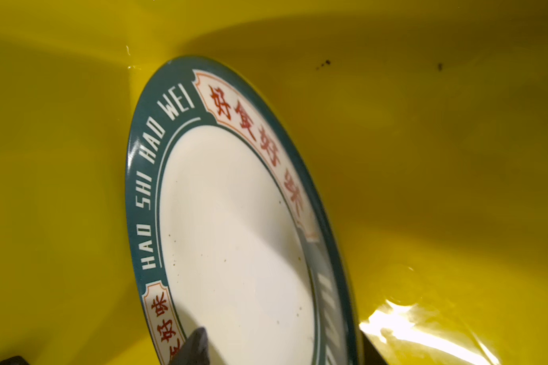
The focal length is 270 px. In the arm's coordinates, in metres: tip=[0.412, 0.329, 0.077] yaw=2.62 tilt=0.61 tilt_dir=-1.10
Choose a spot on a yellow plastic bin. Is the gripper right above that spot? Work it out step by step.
Yellow plastic bin: pixel (466, 88)
Where the gripper would land: (300, 313)
Gap right in the image ≈ 0.053 m
Gap up in the image ≈ 0.085 m
Image right, in the arm's axes = (cos(yaw), sin(yaw)) = (cos(2.62), sin(2.62)) = (-0.867, 0.498)
Image up, in the arm's axes = (-sin(yaw), cos(yaw)) = (-0.498, -0.867)
Move = gap right × image right + gap up × image up = 0.053 × (-0.867, 0.498) + 0.085 × (-0.498, -0.867) = (-0.088, -0.047) m
Goal = tip + move = (0.412, 0.329) + (-0.088, -0.047) = (0.324, 0.282) m
Distance to move = √((-0.088)² + (-0.047)²) = 0.100 m
Lined up (within 0.02 m)? 0.100 ≥ 0.02, so no
